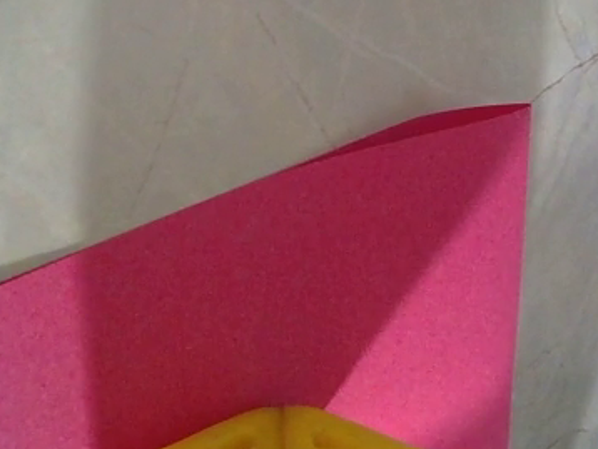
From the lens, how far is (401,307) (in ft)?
0.330

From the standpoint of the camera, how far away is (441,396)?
0.115 m

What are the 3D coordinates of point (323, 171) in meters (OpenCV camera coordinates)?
(0.003, -0.007, 0.083)

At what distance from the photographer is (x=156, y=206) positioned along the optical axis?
2.81 inches

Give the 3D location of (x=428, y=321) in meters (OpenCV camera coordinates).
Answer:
(0.021, 0.015, 0.106)

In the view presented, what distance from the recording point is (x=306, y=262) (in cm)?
8.6

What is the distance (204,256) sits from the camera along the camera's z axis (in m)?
0.076

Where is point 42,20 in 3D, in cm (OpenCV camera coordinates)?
(-2.3, -1.9, 5.8)

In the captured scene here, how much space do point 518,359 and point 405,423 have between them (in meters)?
0.036

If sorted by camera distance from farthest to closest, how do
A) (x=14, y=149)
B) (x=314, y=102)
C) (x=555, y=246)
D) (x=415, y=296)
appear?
(x=555, y=246)
(x=415, y=296)
(x=314, y=102)
(x=14, y=149)

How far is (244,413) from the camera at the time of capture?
0.288ft

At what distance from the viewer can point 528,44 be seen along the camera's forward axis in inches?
4.13

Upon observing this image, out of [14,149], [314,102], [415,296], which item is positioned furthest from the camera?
[415,296]

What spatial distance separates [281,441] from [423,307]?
0.115ft

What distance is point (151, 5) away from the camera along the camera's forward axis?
0.064 metres

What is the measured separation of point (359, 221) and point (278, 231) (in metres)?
0.014

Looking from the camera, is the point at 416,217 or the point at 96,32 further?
the point at 416,217

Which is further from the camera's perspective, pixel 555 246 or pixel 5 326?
pixel 555 246

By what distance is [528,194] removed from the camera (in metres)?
0.118

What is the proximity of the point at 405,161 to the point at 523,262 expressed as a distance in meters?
0.046

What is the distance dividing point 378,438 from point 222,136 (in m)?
0.041

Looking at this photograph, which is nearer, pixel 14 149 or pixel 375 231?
pixel 14 149
